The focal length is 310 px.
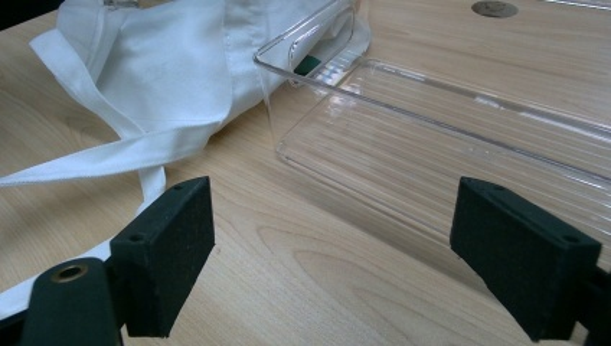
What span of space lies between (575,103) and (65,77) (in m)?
0.395

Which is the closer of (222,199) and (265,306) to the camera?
(265,306)

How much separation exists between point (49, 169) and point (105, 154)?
0.035 meters

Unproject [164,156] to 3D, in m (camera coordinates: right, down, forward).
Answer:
(-0.095, -0.011, 0.213)

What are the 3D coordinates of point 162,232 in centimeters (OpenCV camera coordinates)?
(-3.1, 1.3, 6.7)

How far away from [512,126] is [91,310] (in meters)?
0.274

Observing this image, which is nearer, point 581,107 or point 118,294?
point 118,294

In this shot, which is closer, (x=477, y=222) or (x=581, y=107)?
(x=477, y=222)

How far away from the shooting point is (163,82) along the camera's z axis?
10.85 inches

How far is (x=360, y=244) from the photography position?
18.1 centimetres

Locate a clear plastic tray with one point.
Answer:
(433, 152)

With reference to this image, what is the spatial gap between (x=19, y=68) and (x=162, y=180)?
29.0cm

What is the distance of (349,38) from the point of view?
27.6cm

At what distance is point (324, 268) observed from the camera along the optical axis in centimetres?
17.3

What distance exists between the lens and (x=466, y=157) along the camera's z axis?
0.718 ft

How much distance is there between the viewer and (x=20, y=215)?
212 mm

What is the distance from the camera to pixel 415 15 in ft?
1.218

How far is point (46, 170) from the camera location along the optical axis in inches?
7.82
